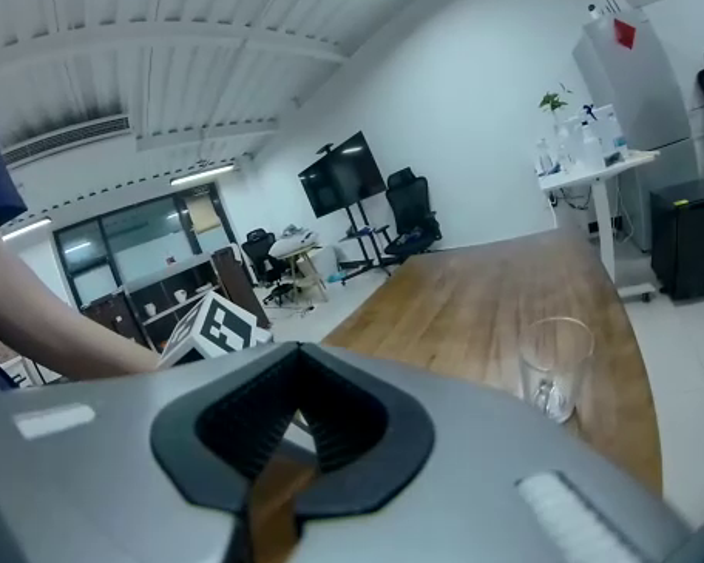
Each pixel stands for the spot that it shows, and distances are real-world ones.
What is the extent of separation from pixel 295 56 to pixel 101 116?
2.407m

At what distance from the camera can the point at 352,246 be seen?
3455 mm

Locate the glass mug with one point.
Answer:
(558, 367)

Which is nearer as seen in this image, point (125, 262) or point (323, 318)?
point (323, 318)

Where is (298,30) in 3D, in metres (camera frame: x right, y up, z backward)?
(-0.411, 2.588, -1.516)

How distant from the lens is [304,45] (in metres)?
1.683

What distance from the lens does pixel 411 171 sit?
95.64 inches

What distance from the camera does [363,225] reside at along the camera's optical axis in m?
3.170

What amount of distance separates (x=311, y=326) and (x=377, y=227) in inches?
60.73

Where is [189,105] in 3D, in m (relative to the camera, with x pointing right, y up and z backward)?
(-1.938, 2.120, -1.864)

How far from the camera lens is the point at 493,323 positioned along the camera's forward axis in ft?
1.438

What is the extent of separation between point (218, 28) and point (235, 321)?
254.7cm

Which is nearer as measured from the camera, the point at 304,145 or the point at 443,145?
the point at 443,145

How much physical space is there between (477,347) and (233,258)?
1.943m

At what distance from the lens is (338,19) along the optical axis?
1.539m

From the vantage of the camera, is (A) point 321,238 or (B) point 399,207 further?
(A) point 321,238

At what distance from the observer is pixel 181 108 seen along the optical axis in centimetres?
184.0

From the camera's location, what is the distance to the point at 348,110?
245.5cm
